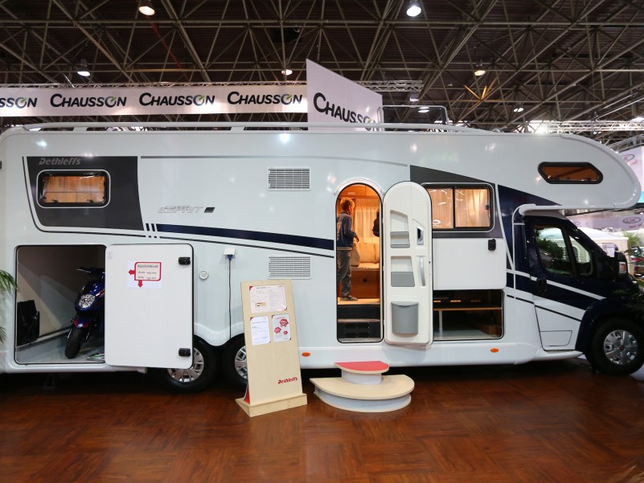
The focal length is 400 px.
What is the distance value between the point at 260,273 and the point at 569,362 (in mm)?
4232

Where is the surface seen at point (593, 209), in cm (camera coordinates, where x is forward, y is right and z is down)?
(451, 301, -36)

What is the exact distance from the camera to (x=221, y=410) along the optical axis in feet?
12.7

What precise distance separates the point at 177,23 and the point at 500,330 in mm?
7917

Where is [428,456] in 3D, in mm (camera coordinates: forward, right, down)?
(3105, 819, 1646)

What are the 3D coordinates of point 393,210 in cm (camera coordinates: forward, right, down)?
(411, 73, -32)

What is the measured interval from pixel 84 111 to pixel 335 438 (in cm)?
754

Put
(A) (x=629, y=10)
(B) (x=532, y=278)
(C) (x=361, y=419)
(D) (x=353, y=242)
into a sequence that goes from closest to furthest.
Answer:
(C) (x=361, y=419)
(B) (x=532, y=278)
(D) (x=353, y=242)
(A) (x=629, y=10)

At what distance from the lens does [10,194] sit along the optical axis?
13.0 feet

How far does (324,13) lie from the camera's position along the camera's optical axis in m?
8.82

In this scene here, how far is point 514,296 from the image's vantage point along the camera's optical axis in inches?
171

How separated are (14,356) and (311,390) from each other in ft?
9.85

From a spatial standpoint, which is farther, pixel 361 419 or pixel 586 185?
pixel 586 185

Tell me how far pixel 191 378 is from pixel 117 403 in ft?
2.49

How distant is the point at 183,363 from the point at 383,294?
2.11 m

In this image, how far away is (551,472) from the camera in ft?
9.52

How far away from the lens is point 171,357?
12.9 ft

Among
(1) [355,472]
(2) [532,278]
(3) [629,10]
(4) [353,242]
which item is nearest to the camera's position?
(1) [355,472]

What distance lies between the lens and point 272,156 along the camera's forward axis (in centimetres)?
413

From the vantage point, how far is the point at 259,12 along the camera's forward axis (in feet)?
28.6

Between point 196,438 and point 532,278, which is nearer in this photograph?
point 196,438

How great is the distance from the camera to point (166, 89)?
7.76m
